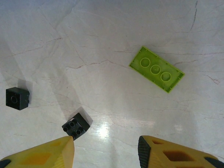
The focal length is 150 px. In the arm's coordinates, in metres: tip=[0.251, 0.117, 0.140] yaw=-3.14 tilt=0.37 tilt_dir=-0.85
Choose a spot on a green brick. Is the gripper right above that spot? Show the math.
Green brick: pixel (157, 68)
Where the gripper would land: (127, 96)
Gap right in the picture ≈ 0.039 m
Gap up in the picture ≈ 0.042 m
Picture right, in the arm's axes = (cos(yaw), sin(yaw)) = (cos(-3.14), sin(-3.14)) = (-1.000, -0.002)
Picture up, in the arm's axes = (-sin(yaw), cos(yaw)) = (0.002, -1.000)
Move = gap right · picture right + gap up · picture up = 0.039 · (-1.000, -0.002) + 0.042 · (0.002, -1.000) = (-0.039, -0.042) m
Goal = tip + move = (0.251, 0.117) + (-0.039, -0.042) = (0.212, 0.075) m
Distance to move = √((-0.039)² + (-0.042)²) = 0.057 m
Lined up (within 0.02 m)? 0.057 ≥ 0.02, so no
